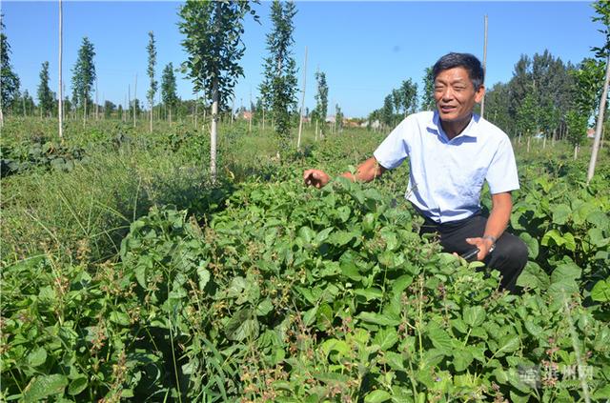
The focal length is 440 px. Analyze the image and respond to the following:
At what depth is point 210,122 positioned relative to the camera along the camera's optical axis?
277 inches

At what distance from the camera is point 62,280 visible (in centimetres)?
156

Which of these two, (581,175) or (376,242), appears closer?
(376,242)

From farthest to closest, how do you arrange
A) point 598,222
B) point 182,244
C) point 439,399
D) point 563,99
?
point 563,99
point 598,222
point 182,244
point 439,399

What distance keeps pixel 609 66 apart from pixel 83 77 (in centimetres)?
2336

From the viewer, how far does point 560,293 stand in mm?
2039

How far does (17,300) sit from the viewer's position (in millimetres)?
1625

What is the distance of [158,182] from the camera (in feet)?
14.0

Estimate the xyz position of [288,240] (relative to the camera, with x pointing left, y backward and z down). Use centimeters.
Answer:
(8, -212, 19)

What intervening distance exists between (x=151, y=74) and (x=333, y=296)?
2423 centimetres

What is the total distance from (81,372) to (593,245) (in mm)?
2706

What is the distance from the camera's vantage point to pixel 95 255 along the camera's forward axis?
2840 mm

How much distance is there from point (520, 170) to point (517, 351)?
4007 mm

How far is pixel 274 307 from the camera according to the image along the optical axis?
1.85 m

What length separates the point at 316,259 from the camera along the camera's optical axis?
196 cm

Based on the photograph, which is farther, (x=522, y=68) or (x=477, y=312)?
(x=522, y=68)

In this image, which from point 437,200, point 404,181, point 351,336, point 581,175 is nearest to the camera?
point 351,336

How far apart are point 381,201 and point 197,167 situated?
376 centimetres

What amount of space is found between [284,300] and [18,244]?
1.93 metres

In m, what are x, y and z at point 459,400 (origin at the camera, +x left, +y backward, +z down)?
(-0.54, -1.52, 0.69)

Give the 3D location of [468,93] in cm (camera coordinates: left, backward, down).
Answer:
(-100, -267, -66)

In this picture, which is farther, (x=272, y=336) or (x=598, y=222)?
(x=598, y=222)

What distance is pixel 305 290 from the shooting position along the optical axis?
185 centimetres
